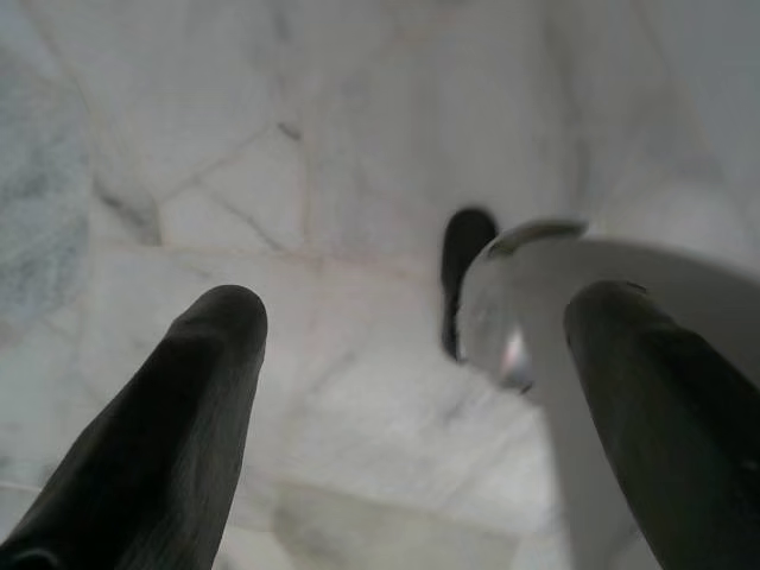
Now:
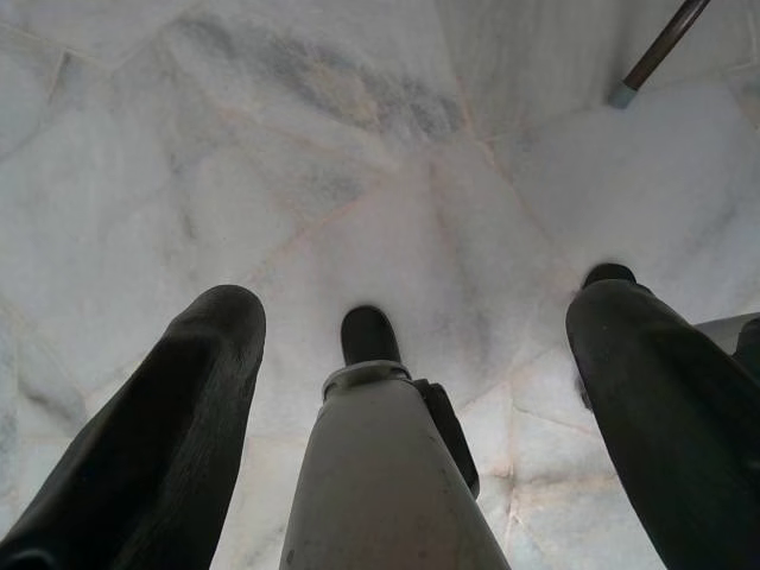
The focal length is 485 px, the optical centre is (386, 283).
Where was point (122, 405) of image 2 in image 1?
on the gripper
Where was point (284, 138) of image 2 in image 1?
out of view
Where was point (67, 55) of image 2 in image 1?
out of view
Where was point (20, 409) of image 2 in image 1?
[93, 210]
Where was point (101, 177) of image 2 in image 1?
out of view
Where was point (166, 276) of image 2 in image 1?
[253, 77]
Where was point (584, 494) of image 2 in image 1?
hidden
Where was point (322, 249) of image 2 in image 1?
[420, 59]
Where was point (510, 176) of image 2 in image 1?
out of view
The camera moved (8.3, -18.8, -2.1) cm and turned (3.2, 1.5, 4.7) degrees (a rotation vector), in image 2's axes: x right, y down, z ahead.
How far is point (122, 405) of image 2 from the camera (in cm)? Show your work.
In image 1: it moves with the camera, so can't triangulate
Depth ≈ 6.3 cm
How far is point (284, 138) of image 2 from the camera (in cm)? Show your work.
In image 1: out of view, so can't triangulate
Depth ≈ 58.7 cm
